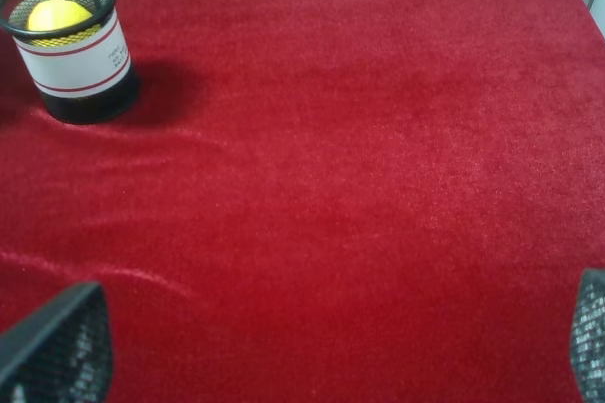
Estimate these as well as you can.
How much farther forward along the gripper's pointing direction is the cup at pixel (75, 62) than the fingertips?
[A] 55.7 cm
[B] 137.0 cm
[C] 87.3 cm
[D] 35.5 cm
[D]
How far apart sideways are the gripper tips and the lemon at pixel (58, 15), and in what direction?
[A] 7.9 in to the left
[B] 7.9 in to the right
[A]
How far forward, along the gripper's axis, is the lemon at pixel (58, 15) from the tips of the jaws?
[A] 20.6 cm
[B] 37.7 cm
[B]
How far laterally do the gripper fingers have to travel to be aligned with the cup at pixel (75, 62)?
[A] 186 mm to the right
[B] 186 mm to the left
[B]
